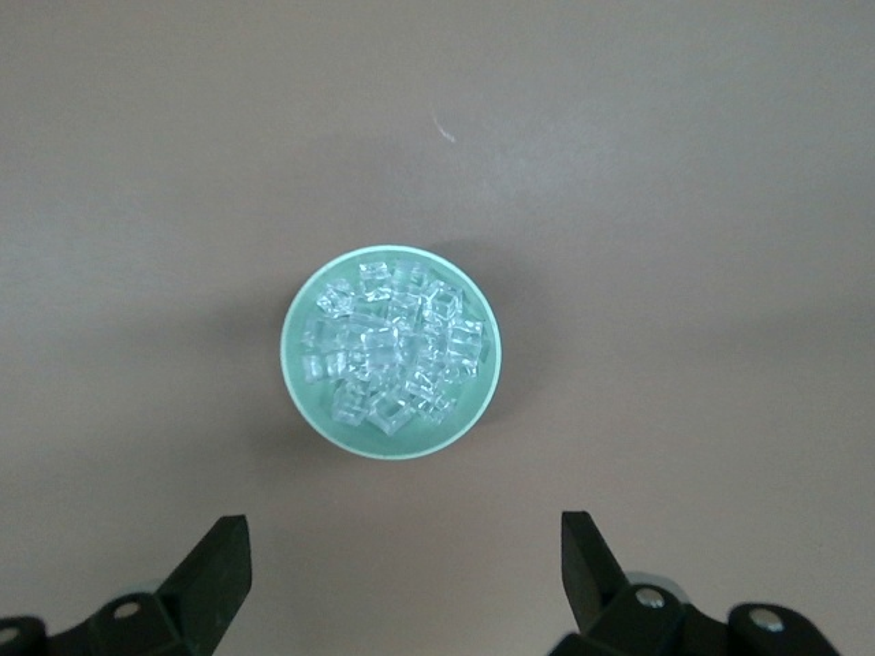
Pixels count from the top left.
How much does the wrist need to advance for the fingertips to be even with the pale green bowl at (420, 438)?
Approximately 17.8 centimetres

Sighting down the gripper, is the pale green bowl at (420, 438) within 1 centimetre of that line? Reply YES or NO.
NO

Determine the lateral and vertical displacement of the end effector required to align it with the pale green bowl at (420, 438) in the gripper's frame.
Left 0.1 centimetres, down 3.1 centimetres

